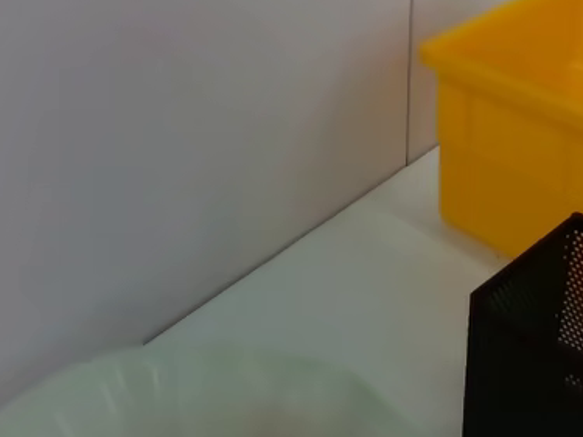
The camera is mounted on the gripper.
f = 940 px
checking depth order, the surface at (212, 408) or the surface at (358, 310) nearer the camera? The surface at (212, 408)
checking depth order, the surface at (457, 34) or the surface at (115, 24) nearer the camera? The surface at (115, 24)
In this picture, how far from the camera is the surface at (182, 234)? 19.8 in
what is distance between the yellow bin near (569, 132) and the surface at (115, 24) 8.6 in
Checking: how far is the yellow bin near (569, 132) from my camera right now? 18.2 in
